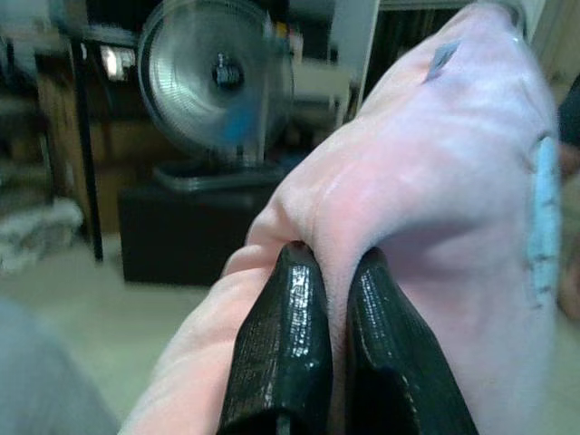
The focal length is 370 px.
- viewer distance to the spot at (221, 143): 103.0 cm
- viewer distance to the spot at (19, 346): 40.9 cm
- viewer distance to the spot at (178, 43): 94.9 cm
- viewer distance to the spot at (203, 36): 97.3 cm
